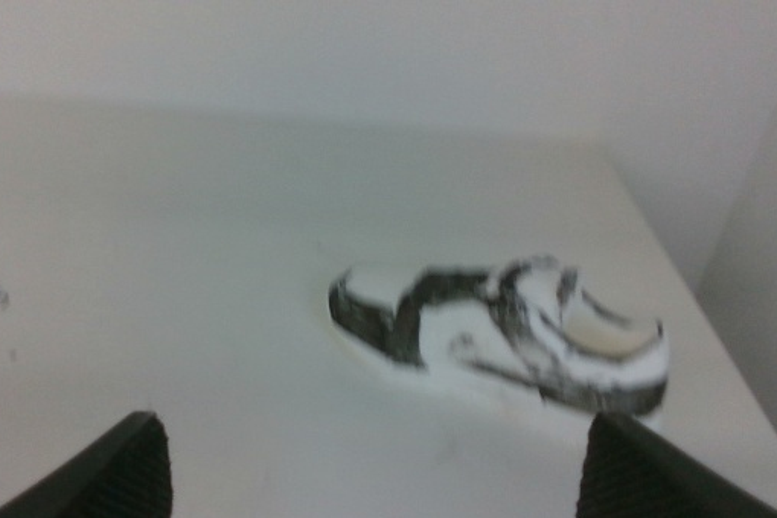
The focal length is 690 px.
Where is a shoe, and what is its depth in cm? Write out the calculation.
Location: (511, 322)
Edges: (337, 279), (666, 357)
Apparent size = sqrt((666 - 337)^2 + (357 - 279)^2) = 338 px
Real size ≈ 15.5 cm
Distance = focal length * real size / apparent size = 690 * 15.5 / 338 = 31.6 cm
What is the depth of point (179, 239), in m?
0.447
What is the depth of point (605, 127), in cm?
60.9
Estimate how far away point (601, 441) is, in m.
0.110
